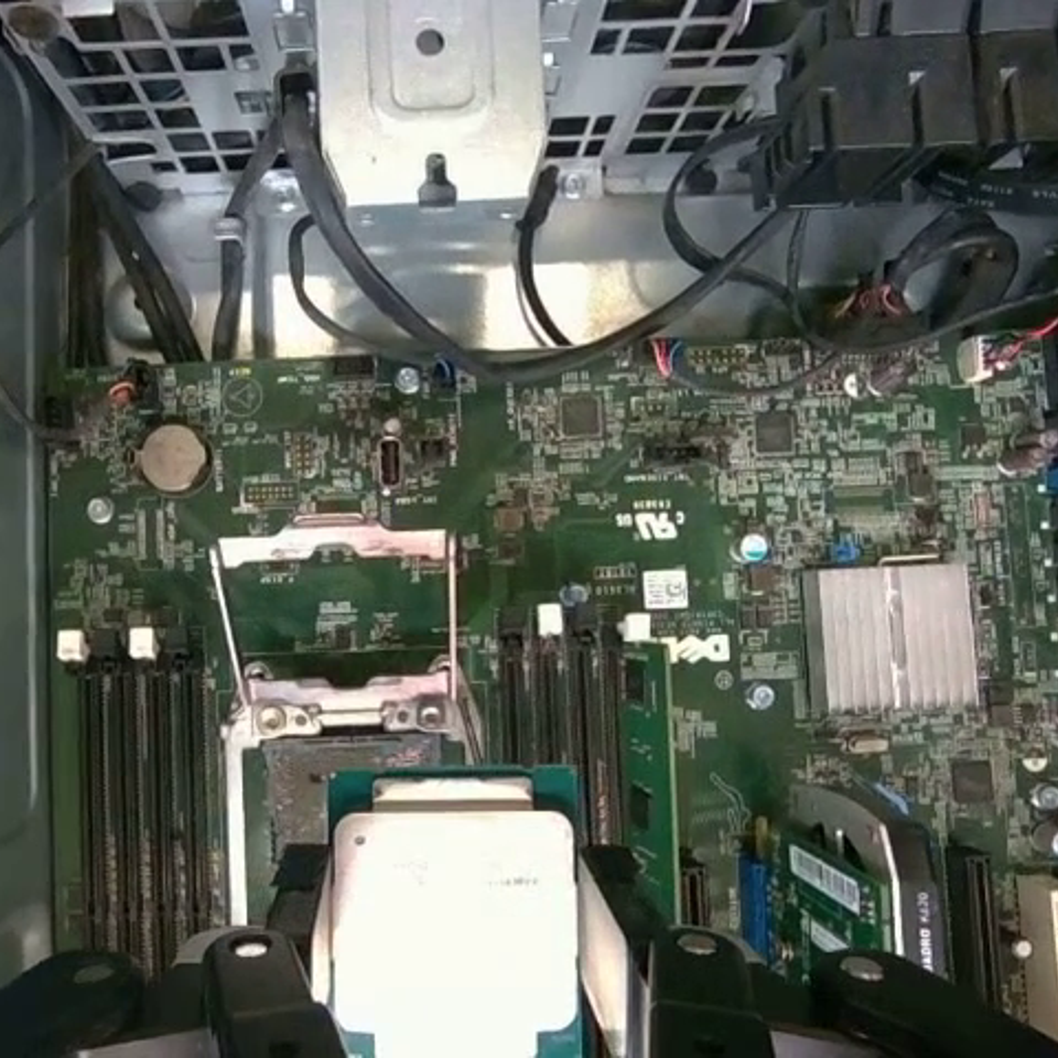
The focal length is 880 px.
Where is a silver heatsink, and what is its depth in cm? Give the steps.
Location: (891, 649)
Endpoints: (808, 645), (973, 634)
Size in pixels = sqrt((973 - 808)^2 + (645 - 634)^2) = 165 px
Real size: about 4.6 cm
Distance = focal length * real size / size in pixels = 880 * 4.6 / 165 = 24.5 cm
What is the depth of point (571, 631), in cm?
25.0
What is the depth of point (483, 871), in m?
0.152
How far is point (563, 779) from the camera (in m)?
0.164
